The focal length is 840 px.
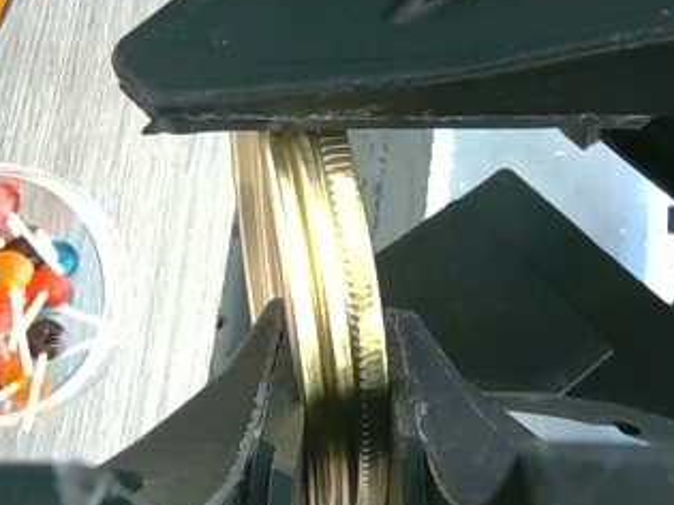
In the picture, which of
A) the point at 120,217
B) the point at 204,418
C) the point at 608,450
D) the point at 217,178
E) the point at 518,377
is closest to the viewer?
the point at 608,450

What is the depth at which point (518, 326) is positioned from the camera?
0.182 meters

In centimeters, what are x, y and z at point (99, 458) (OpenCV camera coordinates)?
(-9.8, 8.5, 35.2)

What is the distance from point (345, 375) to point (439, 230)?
0.099m

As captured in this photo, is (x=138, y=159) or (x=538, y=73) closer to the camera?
(x=538, y=73)

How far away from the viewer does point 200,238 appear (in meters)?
0.396

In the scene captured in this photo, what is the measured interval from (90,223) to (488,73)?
23.7 centimetres

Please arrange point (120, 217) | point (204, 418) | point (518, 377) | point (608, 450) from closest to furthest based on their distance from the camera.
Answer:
point (608, 450) < point (204, 418) < point (518, 377) < point (120, 217)

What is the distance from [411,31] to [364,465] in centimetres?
5.5

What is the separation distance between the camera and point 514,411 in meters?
0.170

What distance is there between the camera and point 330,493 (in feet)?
0.369

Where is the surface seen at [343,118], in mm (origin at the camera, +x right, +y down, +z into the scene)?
(1, -16, 102)

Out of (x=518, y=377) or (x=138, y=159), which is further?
(x=138, y=159)

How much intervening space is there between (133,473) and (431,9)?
6.3 cm

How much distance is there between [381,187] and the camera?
0.496 metres

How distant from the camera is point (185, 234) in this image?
39.0 centimetres

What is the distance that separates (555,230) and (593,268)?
0.043 ft

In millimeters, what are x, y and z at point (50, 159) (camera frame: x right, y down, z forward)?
(-116, -38, 341)

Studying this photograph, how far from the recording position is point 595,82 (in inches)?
3.69

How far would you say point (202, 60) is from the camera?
10.2cm

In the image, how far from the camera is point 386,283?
0.191 metres

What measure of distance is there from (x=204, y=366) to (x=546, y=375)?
0.246 meters

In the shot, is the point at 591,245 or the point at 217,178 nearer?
the point at 591,245
